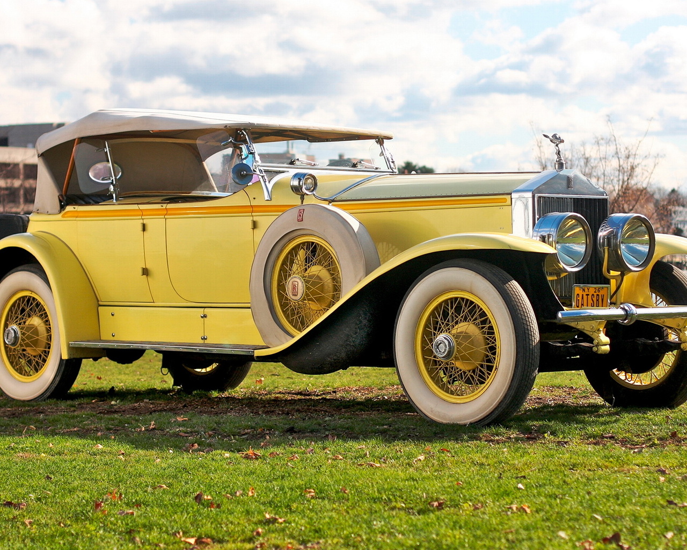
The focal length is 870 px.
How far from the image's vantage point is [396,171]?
28.0 feet

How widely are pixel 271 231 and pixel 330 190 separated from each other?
0.63 meters

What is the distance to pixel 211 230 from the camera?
740cm

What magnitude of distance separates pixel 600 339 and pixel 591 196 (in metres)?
1.42

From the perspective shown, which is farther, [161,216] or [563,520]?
[161,216]

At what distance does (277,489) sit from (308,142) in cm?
443

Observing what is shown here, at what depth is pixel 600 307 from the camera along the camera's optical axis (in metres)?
6.20

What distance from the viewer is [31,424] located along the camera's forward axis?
6.81m

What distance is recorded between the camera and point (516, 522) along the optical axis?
12.1 feet

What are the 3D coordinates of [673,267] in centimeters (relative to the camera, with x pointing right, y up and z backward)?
(262, 6, -693)

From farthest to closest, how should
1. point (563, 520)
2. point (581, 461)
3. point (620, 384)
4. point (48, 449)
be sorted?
point (620, 384)
point (48, 449)
point (581, 461)
point (563, 520)

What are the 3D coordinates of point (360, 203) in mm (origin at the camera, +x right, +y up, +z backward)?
(133, 557, -6855)

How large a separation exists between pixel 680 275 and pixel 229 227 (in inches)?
144

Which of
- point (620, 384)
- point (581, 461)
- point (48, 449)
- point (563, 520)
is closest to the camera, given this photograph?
point (563, 520)

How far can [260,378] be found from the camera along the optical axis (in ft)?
33.3

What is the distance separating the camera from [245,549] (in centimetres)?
357

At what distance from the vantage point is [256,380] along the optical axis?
32.9ft

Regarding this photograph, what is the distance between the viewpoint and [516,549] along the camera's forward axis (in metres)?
3.41

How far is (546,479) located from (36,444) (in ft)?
11.1

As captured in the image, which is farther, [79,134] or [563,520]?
[79,134]

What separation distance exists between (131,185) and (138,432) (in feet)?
9.95

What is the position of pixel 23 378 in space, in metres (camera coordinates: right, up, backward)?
(-3.06, -0.99, -8.37)

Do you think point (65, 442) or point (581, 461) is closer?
point (581, 461)
